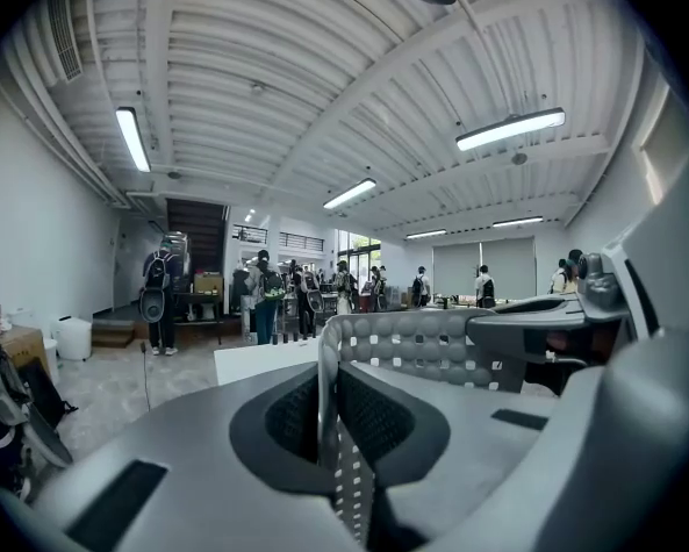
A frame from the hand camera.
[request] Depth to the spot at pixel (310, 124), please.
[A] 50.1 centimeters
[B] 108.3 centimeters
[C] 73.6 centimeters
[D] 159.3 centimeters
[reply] D
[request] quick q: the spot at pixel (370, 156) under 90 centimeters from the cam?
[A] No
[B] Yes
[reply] A
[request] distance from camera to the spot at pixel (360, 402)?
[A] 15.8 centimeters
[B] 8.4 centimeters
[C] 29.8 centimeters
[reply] B
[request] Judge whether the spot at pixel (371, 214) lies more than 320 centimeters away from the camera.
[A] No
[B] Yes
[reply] B
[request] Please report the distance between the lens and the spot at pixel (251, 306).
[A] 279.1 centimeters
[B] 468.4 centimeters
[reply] A
